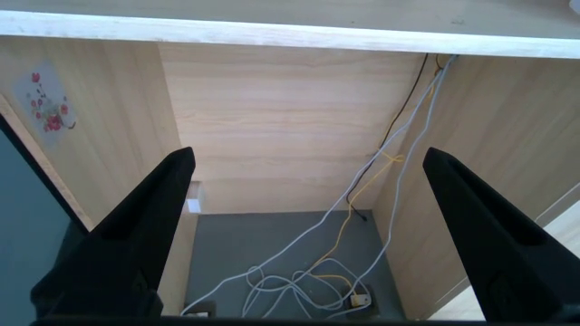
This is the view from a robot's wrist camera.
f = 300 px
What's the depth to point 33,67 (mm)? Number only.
320
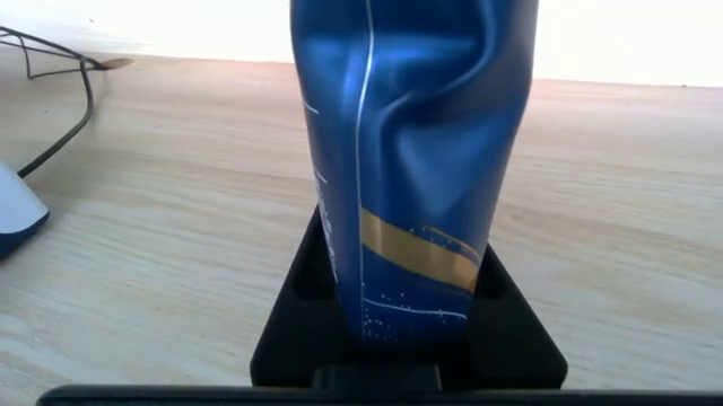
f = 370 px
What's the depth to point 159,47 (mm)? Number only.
498
